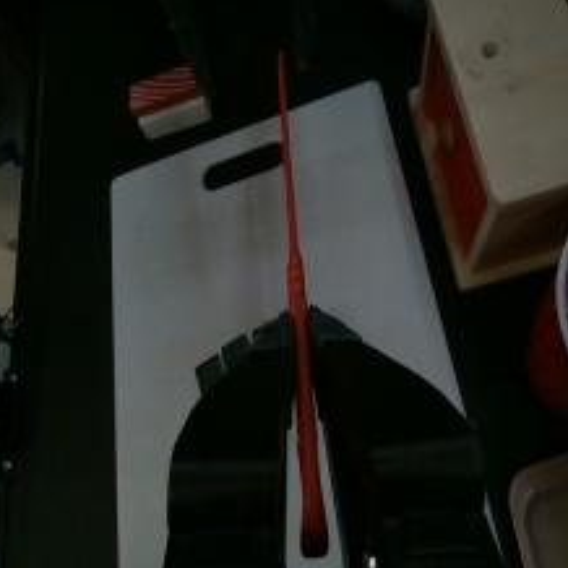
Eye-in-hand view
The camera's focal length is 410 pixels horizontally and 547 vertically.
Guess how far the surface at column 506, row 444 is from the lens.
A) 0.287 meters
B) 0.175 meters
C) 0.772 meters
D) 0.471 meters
A
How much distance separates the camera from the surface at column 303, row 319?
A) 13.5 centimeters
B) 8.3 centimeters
A
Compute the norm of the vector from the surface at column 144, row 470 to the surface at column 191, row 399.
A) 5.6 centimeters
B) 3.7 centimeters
A
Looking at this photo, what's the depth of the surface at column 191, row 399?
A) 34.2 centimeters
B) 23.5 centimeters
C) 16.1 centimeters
A
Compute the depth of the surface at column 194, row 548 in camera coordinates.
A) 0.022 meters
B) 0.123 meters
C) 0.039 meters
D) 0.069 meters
D
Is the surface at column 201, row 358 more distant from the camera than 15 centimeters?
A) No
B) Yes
B
